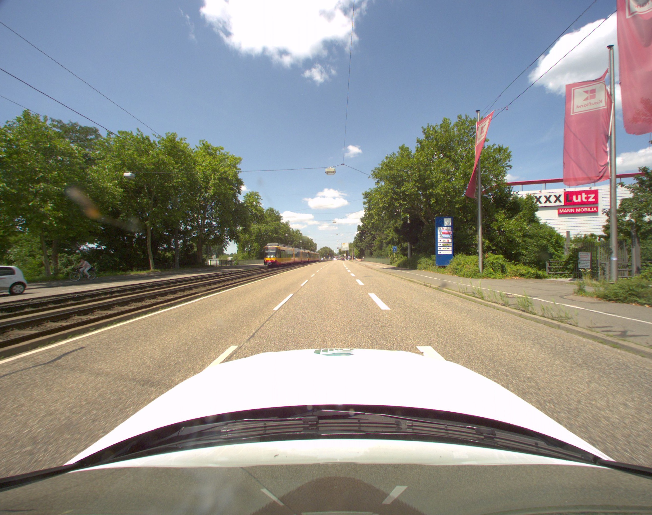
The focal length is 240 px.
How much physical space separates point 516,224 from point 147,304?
87.2ft

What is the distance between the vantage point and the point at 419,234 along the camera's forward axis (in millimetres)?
29005

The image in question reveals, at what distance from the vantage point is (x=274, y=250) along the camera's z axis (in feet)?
128

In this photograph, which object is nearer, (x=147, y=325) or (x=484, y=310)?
(x=147, y=325)

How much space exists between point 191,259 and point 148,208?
1549 cm

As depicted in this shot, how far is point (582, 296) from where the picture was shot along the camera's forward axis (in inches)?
300

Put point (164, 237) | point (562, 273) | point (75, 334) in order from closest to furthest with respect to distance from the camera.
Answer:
point (75, 334) < point (562, 273) < point (164, 237)

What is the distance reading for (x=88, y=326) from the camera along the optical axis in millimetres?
4999

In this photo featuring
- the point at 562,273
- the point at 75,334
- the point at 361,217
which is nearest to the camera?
the point at 75,334

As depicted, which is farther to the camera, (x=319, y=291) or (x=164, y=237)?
(x=164, y=237)

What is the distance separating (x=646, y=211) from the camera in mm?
10512

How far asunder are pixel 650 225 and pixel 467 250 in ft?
43.9

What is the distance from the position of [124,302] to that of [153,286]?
6.13m

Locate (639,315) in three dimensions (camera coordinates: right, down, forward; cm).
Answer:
(669, 128, 528)

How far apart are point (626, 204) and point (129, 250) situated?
46.5 m

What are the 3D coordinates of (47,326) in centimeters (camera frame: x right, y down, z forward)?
(-706, 172, 609)

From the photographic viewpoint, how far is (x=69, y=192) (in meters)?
18.2

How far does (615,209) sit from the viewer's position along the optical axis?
1016 centimetres

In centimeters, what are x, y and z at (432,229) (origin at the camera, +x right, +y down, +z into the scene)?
(1012, -262, 2424)

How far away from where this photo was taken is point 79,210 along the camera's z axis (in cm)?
1917

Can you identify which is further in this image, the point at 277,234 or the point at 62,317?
the point at 277,234

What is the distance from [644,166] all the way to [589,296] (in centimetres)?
840

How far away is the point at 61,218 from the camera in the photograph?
1774 centimetres
